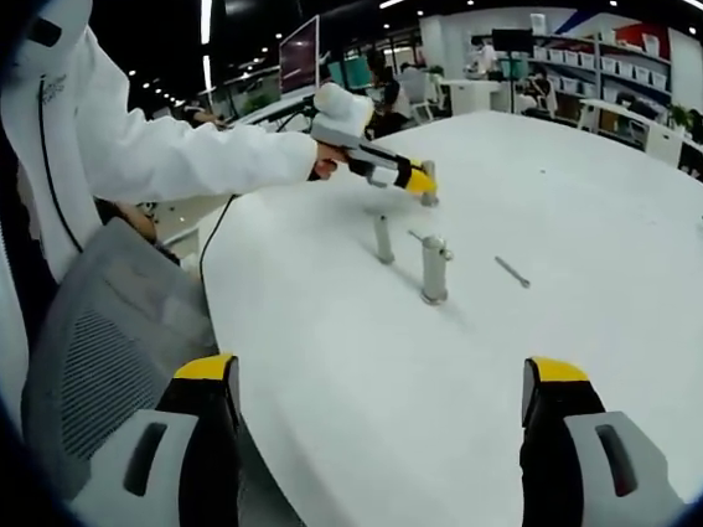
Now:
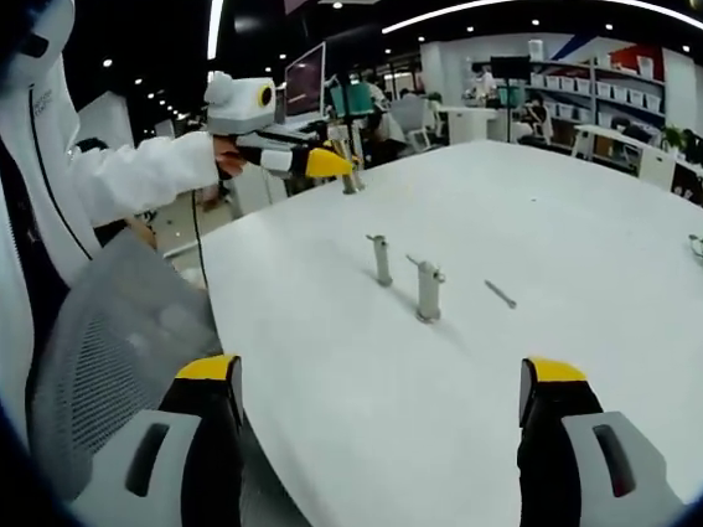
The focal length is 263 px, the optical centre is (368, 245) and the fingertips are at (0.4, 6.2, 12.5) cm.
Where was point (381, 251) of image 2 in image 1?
[381, 226]
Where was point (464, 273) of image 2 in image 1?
[472, 248]
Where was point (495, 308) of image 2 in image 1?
[507, 286]
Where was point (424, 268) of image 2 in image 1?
[429, 244]
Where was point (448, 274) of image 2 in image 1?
[455, 251]
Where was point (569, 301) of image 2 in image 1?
[583, 280]
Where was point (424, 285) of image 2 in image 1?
[429, 263]
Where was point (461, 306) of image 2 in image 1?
[469, 285]
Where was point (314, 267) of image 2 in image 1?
[312, 245]
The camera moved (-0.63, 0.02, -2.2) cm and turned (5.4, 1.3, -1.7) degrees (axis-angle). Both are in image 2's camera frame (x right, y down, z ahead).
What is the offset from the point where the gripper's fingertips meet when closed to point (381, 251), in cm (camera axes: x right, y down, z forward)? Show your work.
Match in image 1: (381, 226)
Lens distortion: small
With the camera's turn undone = (381, 226) rotated by (-5.4, -1.3, 1.7) degrees = (375, 251)
Shift in x = 375 - 381 = -6 px, too small to triangulate
Depth by eye: about 29.0 cm
Right of the camera = (x - centre x) * depth / focal length = (381 - 368) * 29.0 / 263 = 1.4 cm
Down from the camera = (y - centre y) * depth / focal length = (251 - 245) * 29.0 / 263 = 0.7 cm
From the fingertips = (right, down, depth) - fingertips = (1.4, 0.7, 29.0) - (0.4, 6.2, 12.5) = (1.0, -5.5, 16.5) cm
Between the fingers? no
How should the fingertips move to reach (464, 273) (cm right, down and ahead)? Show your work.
Match in image 1: (472, 248)
Lens distortion: small
With the camera's turn undone = (472, 248) rotated by (-5.4, -1.3, 1.7) degrees = (465, 276)
Shift in y = 276 - 273 = 3 px, too small to triangulate
Depth by eye: about 31.1 cm
Right of the camera: about 12.0 cm
Down from the camera: about 3.5 cm
From the fingertips = (right, down, depth) - fingertips = (12.0, 3.5, 31.1) - (0.4, 6.2, 12.5) = (11.6, -2.7, 18.6) cm
Between the fingers? no
